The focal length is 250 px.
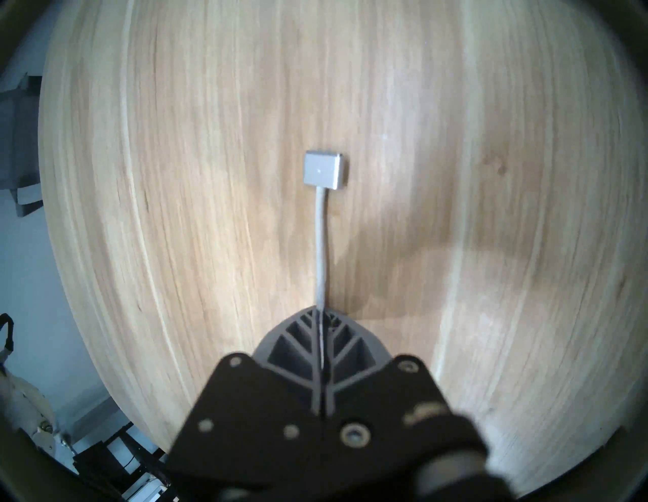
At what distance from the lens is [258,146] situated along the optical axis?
10.9cm

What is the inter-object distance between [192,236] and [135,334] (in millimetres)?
162

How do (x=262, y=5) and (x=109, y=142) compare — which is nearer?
(x=262, y=5)

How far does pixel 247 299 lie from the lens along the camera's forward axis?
0.139m

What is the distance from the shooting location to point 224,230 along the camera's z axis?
0.430ft

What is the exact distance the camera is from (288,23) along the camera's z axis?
0.088 meters

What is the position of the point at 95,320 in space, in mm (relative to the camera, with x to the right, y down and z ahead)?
(-294, 99, 270)

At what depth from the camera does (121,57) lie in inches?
5.17

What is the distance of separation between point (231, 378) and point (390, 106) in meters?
0.104

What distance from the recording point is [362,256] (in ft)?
0.344

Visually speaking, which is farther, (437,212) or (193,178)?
(193,178)

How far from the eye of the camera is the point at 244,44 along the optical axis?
0.098 meters

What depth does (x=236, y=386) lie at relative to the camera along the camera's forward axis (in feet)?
0.212

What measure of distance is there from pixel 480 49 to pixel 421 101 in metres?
0.027

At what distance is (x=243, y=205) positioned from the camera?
0.399 feet

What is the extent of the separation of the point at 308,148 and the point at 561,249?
10.4 cm

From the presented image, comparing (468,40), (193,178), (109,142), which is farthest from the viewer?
(109,142)

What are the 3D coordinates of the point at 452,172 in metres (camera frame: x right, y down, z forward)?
(0.046, -0.026, 0.083)

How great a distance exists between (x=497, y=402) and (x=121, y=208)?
26.4 cm

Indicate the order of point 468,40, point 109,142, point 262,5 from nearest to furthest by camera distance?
point 468,40 → point 262,5 → point 109,142

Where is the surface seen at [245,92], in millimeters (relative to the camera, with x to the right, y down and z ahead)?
(-34, -69, 104)

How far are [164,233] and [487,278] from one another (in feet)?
0.590

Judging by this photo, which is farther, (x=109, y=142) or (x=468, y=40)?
(x=109, y=142)
